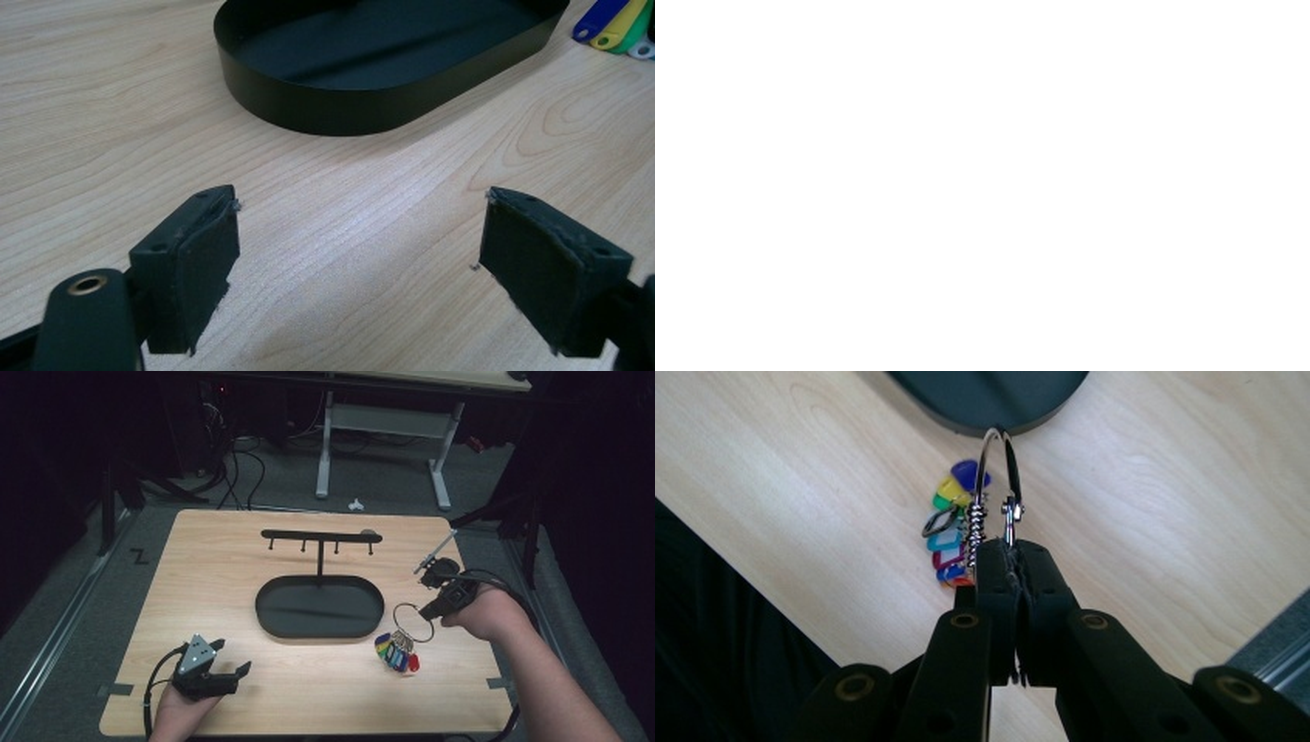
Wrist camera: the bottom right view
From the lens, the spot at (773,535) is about 268 mm away.
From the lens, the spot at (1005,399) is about 255 mm away.
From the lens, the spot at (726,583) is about 341 mm away.
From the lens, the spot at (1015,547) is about 121 mm away.
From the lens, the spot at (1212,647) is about 279 mm away.
